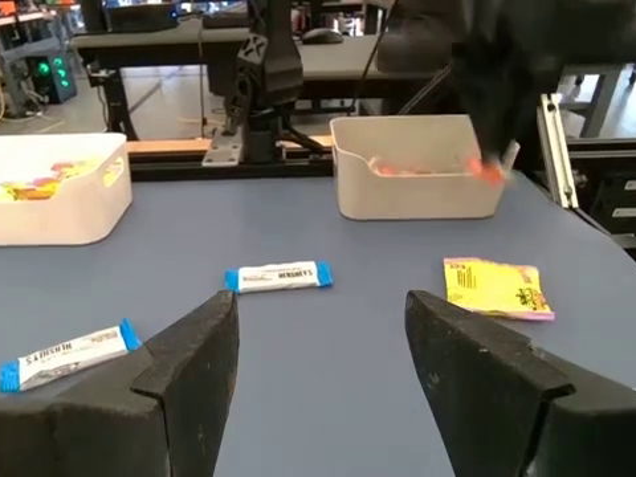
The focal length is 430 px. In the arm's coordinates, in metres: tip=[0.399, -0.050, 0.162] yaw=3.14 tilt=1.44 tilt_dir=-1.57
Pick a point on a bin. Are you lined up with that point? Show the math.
Bin: at (415, 199)
Where the gripper would land, going straight down: below the image
Offset right in the image ≈ 0.124 m
Offset up in the image ≈ 0.345 m
Image right, in the arm's axes = (cos(yaw), sin(yaw)) = (cos(3.14), sin(3.14)) = (-1.000, 0.002)
Image up, in the arm's axes = (-sin(yaw), cos(yaw)) = (-0.002, -1.000)
Move = offset right × image right + offset up × image up = 0.124 × (-1.000, 0.002) + 0.345 × (-0.002, -1.000) = (-0.125, -0.345) m
Goal = tip + move = (0.399, -0.050) + (-0.125, -0.345) = (0.274, -0.395) m
Distance to move = √((-0.125)² + (-0.345)²) = 0.367 m
Lined up (within 0.02 m)? 0.367 ≥ 0.02, so no
